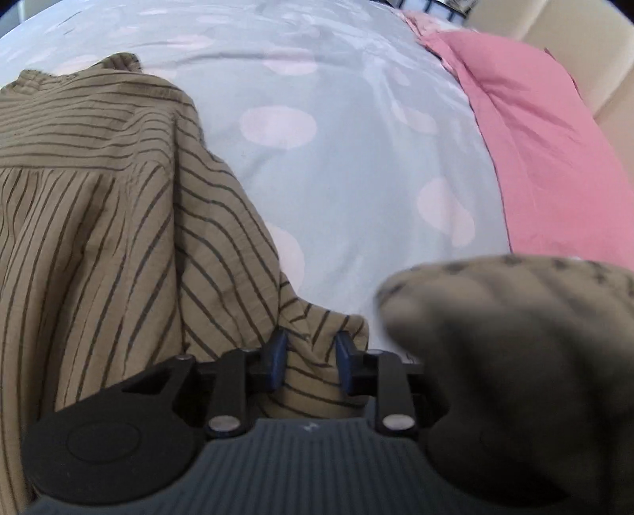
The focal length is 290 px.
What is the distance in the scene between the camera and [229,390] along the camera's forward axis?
0.07 metres

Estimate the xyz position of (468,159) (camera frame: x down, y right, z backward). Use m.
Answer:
(-0.132, 0.188, -0.313)

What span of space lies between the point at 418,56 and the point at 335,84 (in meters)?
0.35

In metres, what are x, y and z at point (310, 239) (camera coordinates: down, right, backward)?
(-0.019, -0.003, -0.197)

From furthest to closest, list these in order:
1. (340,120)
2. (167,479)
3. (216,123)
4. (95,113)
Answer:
(340,120)
(216,123)
(95,113)
(167,479)

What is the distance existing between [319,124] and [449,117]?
23.0 cm

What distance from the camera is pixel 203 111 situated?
232mm

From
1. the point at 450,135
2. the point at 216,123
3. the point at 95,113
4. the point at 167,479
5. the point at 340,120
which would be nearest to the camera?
the point at 167,479

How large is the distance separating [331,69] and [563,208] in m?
0.35

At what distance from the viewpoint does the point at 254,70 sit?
287 mm

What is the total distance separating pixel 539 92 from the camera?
35.8cm

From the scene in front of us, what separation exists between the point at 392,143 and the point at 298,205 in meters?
0.14

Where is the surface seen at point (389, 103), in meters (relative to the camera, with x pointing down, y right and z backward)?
(-0.203, 0.092, -0.321)

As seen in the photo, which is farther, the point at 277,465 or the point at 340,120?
the point at 340,120

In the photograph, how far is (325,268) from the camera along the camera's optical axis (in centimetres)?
19.0

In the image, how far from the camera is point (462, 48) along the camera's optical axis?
480 millimetres

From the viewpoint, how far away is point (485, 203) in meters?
0.28

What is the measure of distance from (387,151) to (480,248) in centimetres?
12.8

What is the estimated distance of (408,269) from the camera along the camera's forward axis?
0.671 ft

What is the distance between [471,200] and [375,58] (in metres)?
0.31

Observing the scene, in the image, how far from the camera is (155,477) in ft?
0.12

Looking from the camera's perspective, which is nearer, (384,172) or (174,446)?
(174,446)
